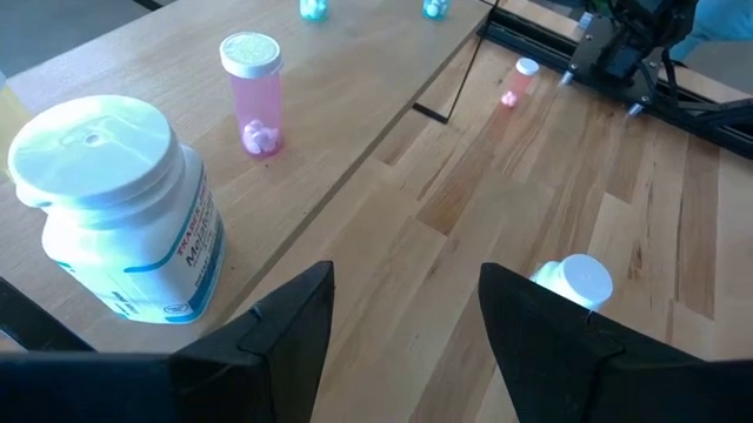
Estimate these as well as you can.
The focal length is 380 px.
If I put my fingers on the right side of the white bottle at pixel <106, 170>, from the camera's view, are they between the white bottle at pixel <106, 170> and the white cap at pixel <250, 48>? yes
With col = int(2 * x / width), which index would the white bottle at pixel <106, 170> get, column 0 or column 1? column 0
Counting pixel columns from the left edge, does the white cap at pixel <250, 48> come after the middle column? no
